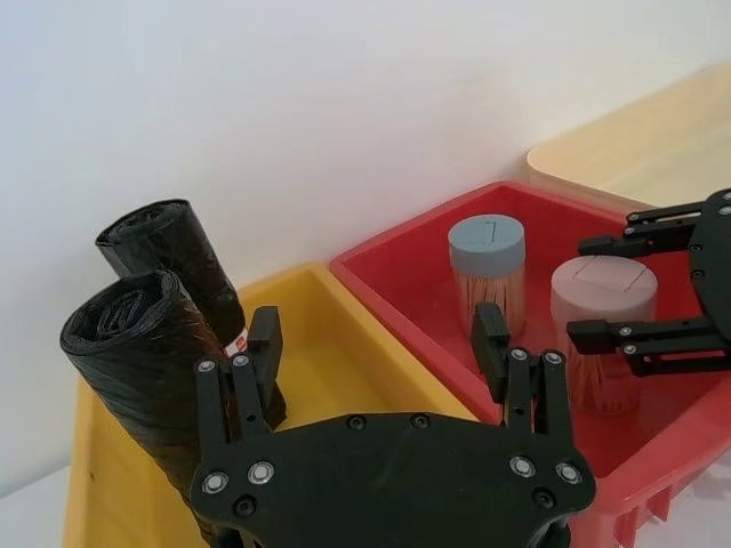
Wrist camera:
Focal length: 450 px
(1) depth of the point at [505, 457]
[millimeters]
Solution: The point at [505, 457] sits 103 mm from the camera.
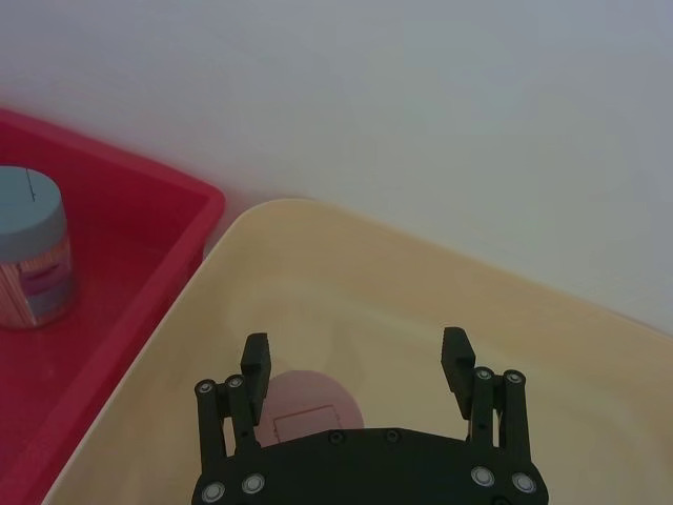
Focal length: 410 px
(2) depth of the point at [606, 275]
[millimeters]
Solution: The point at [606, 275] sits 268 mm from the camera.
